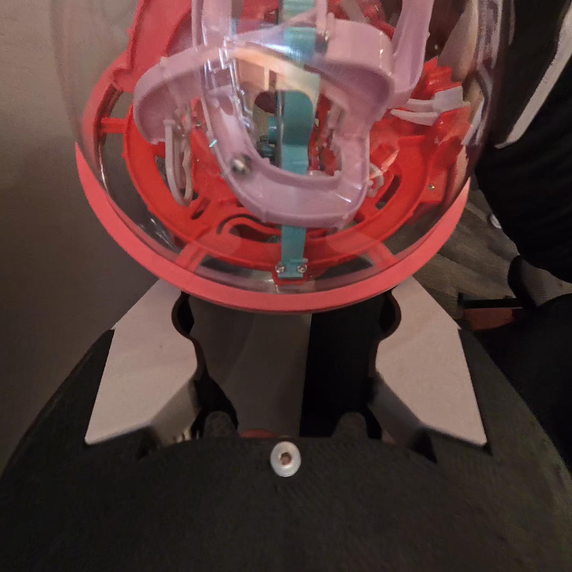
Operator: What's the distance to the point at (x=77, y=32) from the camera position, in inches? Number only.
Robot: 4.3
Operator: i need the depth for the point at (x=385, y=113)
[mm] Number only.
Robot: 71
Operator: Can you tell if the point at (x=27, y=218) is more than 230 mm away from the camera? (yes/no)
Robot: no
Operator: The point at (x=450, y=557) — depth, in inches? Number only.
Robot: 1.5
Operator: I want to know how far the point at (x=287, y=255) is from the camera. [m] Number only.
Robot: 0.080
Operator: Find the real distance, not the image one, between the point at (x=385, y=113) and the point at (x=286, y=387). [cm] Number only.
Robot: 18.9
